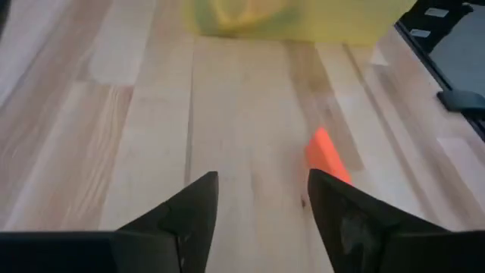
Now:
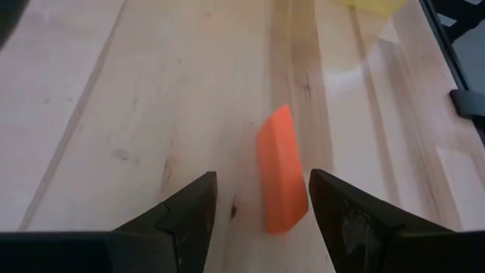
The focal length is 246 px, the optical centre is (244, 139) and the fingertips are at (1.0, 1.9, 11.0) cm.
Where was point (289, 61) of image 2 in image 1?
[311, 94]
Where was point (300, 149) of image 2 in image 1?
[336, 155]
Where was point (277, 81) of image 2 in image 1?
[307, 110]
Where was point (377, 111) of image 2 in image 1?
[383, 117]
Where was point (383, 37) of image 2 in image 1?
[373, 62]
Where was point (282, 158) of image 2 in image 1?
[330, 164]
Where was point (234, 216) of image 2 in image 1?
[304, 206]
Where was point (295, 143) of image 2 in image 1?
[335, 152]
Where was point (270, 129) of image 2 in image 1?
[316, 145]
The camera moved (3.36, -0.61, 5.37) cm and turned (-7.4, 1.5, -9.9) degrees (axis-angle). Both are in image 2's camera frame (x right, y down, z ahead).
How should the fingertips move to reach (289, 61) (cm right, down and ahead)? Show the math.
Same point in image 1: (311, 94)
Lens distortion: small
Without the rotation = (311, 94) rotated by (7.4, -1.5, 9.9) degrees = (316, 73)
Parallax in x = 316 - 289 = 27 px
Pixels from centre = 316 - 244 = 72 px
Depth = (focal length × move right - pixels from centre × move ahead) / parallax = (246 × 3.36 - 72 × 5.37) / 27 = (826.56 - 386.64) / 27 = 439.92 / 27 = 16.3 cm
Right of the camera = (x - centre x) × depth / focal length = (289 - 244) × 16.3 / 246 = 3.0 cm
Down from the camera = (y - centre y) × depth / focal length = (61 - 139) × 16.3 / 246 = -5.2 cm
Offset = (right, down, depth) - fingertips = (3.0, -5.2, 16.3) - (1.0, 1.9, 11.0) = (2.0, -7.1, 5.3) cm
Between the fingers? no
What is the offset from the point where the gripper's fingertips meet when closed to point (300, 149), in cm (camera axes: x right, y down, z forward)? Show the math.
Same point in image 1: (336, 155)
Lens distortion: small
Without the rotation = (336, 155) rotated by (7.4, -1.5, 9.9) degrees = (327, 138)
Parallax in x = 327 - 300 = 27 px
Pixels from centre = 327 - 244 = 83 px
Depth = (focal length × move right - pixels from centre × move ahead) / parallax = (246 × 3.36 - 83 × 5.37) / 27 = (826.56 - 445.71) / 27 = 380.85 / 27 = 14.1 cm
Right of the camera = (x - centre x) × depth / focal length = (300 - 244) × 14.1 / 246 = 3.2 cm
Down from the camera = (y - centre y) × depth / focal length = (149 - 139) × 14.1 / 246 = 0.6 cm
Offset = (right, down, depth) - fingertips = (3.2, 0.6, 14.1) - (1.0, 1.9, 11.0) = (2.2, -1.3, 3.1) cm
Between the fingers? no
